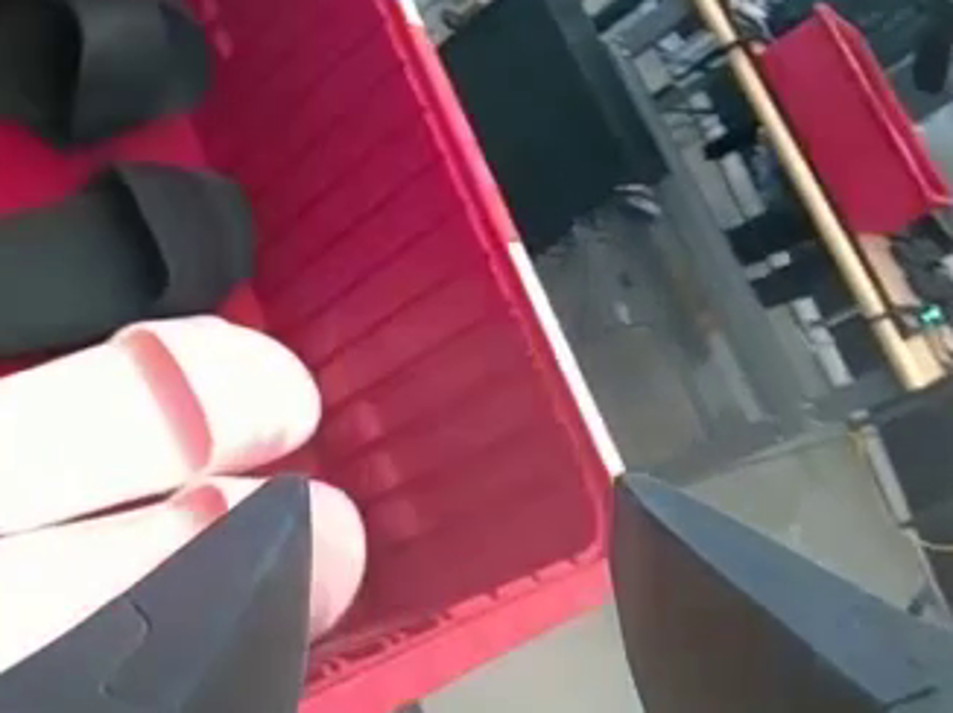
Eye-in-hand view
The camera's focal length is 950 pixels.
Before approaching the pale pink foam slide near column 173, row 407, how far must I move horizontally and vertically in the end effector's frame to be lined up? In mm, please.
left 127 mm and down 161 mm
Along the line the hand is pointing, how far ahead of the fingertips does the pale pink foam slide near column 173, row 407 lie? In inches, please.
15.0 in
